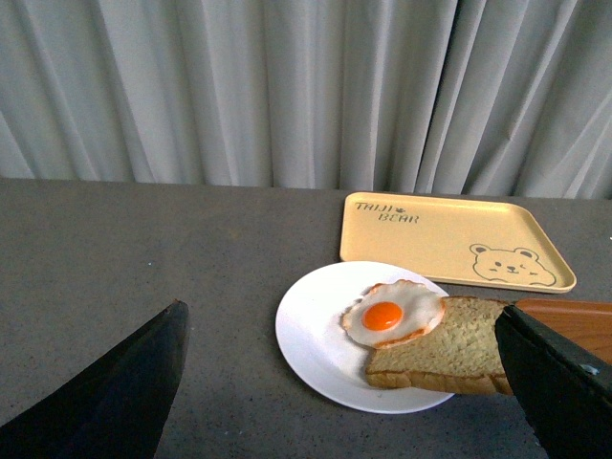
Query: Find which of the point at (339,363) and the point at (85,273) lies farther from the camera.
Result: The point at (85,273).
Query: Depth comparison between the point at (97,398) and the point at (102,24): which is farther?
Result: The point at (102,24).
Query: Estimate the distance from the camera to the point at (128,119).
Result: About 64.2 cm.
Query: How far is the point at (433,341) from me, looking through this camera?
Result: About 34.2 cm.
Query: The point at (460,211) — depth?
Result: About 64.8 cm.
